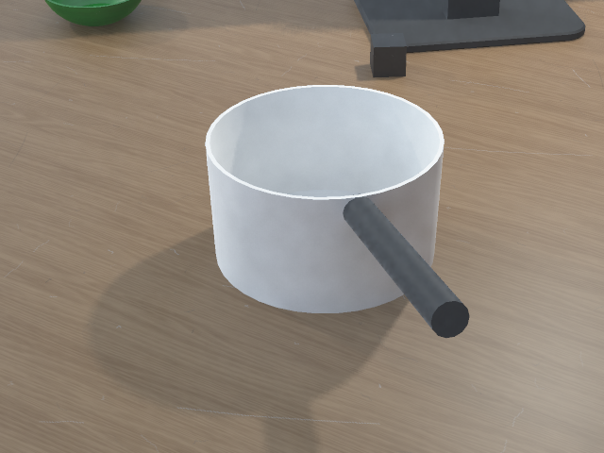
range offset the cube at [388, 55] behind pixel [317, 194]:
177 mm
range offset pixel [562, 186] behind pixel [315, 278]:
157 mm
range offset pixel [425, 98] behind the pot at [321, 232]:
315 mm
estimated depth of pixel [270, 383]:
774 mm
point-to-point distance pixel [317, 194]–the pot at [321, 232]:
168 mm
